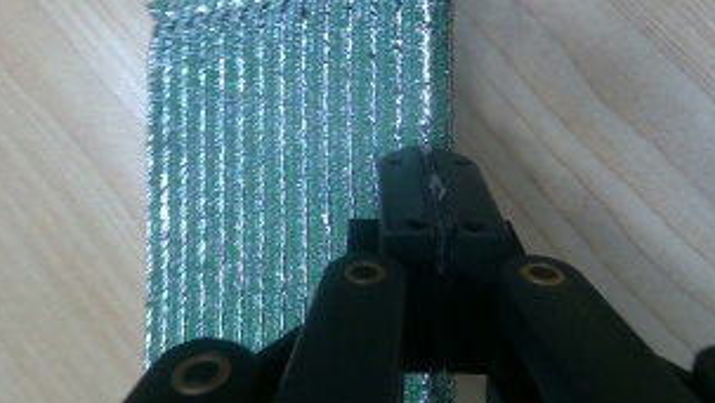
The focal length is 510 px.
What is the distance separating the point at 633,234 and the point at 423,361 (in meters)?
0.082

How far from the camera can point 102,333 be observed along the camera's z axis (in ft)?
0.534

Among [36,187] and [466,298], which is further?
[36,187]

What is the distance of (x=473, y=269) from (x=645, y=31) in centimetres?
9.6

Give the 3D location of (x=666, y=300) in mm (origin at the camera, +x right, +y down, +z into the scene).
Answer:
(81, 26, 133)

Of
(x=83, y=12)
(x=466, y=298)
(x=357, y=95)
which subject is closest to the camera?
(x=466, y=298)

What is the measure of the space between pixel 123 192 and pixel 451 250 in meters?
0.119

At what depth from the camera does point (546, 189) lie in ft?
0.451

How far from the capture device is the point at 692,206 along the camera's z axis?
13.1cm

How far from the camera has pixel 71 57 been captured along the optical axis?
16.2cm

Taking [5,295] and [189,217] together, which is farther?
[5,295]

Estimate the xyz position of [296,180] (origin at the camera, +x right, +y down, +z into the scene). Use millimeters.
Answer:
(-17, -6, 140)

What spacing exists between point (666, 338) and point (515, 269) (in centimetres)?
8.7

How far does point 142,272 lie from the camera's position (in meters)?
0.159

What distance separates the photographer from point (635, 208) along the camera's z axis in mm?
134

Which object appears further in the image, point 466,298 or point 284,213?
point 284,213

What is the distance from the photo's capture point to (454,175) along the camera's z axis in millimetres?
98

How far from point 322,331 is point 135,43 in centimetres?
13.2

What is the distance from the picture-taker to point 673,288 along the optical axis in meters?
0.133

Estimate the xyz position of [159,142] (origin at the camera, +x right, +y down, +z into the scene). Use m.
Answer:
(-0.057, -0.017, 0.148)

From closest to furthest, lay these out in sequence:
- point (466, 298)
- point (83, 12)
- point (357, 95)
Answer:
1. point (466, 298)
2. point (357, 95)
3. point (83, 12)

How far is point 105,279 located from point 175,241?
32 mm

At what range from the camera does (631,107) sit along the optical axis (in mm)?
133
